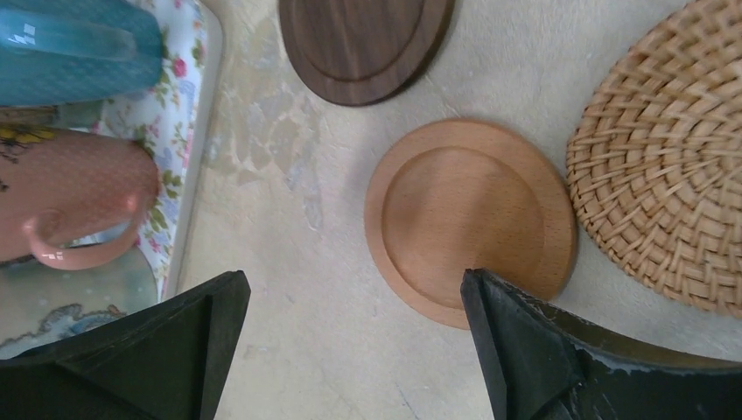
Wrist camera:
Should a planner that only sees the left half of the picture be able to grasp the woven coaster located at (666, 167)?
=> No.
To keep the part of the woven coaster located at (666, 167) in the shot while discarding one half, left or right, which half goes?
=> Left.
